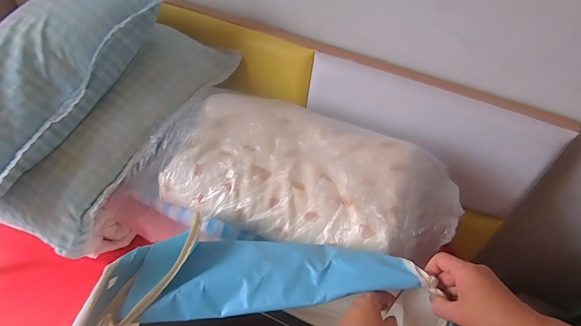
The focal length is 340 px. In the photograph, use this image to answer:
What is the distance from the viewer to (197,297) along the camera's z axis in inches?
18.55

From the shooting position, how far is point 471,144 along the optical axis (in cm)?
67.4

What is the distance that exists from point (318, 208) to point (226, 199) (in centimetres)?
16.6

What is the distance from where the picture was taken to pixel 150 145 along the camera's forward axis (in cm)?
64.3

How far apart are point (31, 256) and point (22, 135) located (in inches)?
13.26

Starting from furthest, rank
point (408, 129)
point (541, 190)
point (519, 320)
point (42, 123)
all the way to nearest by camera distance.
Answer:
1. point (541, 190)
2. point (408, 129)
3. point (42, 123)
4. point (519, 320)

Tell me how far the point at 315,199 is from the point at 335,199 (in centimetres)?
3.4

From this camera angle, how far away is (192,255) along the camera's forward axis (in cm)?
50.6

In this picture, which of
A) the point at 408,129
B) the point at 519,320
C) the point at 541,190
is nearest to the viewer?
the point at 519,320

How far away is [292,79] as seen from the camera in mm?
756

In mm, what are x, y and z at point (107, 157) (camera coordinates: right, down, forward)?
(-334, -9, 624)

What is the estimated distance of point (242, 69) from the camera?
0.794 m

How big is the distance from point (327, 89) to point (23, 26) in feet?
1.854

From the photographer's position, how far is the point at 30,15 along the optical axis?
0.601m

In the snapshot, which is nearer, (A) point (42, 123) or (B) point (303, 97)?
(A) point (42, 123)

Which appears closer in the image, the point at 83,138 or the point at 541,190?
the point at 83,138

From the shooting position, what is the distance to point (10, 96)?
0.558 m

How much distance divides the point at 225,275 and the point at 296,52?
1.554 ft

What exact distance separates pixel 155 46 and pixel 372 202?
539 millimetres

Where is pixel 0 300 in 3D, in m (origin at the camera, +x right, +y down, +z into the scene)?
(-0.607, 0.287, 0.716)

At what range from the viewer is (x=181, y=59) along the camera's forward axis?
0.724m

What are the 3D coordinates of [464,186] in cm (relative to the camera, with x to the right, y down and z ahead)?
(37.0, 5.0, 72.5)
